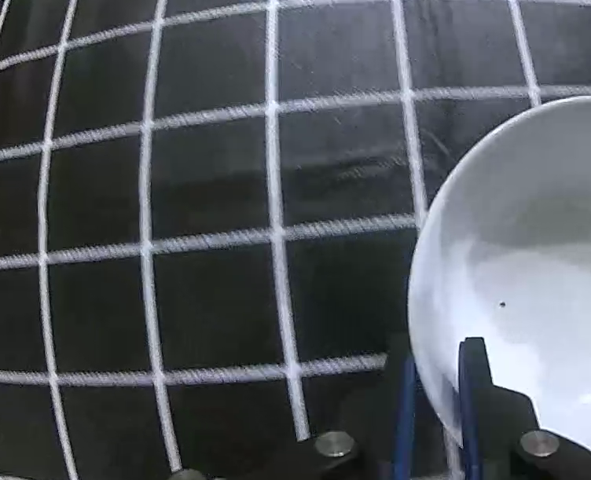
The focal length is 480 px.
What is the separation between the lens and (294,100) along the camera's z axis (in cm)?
18.2

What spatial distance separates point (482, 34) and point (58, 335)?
0.22 meters

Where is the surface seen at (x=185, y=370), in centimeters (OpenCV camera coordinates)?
(-4.3, 4.8, 17.4)

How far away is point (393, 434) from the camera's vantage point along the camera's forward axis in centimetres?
8.4

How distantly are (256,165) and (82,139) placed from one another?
8.1cm

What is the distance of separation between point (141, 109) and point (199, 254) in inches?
2.60

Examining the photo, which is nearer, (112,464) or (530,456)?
(530,456)

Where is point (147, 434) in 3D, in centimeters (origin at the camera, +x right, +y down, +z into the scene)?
(-6.2, 7.4, 17.3)

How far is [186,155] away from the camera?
18.4 cm

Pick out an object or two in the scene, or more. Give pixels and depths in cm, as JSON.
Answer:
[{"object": "glossy white ceramic bowl", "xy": [585, 278], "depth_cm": 14.2}]

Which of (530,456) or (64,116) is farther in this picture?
(64,116)

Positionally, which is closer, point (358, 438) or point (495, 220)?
point (358, 438)

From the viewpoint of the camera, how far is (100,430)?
0.17 metres

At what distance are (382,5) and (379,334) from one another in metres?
0.13

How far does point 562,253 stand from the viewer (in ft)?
0.47

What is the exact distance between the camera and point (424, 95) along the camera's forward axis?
17.6cm

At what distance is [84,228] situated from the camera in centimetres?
18.6

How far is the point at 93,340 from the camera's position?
18.0 centimetres
